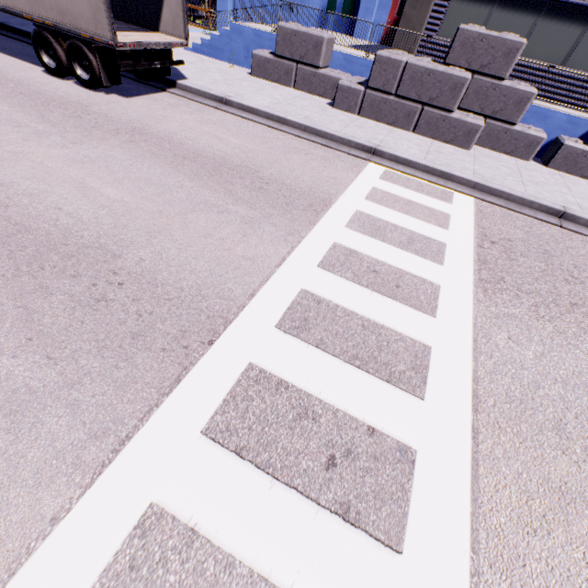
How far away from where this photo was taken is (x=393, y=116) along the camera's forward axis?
10023 millimetres

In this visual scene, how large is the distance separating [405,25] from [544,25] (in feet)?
14.8

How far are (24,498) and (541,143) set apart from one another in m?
14.1

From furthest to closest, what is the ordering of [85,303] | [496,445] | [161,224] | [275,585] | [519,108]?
[519,108] → [161,224] → [85,303] → [496,445] → [275,585]

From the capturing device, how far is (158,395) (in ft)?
9.18

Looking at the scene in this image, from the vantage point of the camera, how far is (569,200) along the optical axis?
7.92 metres

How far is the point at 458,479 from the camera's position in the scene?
273 centimetres

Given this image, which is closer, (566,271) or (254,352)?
(254,352)

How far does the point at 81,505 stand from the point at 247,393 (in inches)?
57.6

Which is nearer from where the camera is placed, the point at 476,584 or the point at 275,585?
the point at 275,585

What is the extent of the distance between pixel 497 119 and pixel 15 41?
17.2 meters

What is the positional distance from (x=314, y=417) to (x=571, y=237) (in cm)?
793

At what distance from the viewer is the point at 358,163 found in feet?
26.2

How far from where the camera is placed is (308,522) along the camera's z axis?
7.58 feet

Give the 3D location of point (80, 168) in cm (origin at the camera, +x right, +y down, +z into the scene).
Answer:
(-392, -230, 539)

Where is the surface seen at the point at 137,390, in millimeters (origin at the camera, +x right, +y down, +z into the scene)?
(-1491, 914, 2799)

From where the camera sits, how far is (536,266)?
5.69 m

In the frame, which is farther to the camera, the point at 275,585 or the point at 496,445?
the point at 496,445

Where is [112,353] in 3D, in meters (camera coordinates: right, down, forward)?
(-1.86, 0.61, 3.01)

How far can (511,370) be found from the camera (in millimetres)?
3750

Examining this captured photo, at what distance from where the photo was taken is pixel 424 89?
9.27 m

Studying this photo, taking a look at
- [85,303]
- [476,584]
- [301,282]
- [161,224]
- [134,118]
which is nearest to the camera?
[476,584]

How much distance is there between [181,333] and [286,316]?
1257 mm
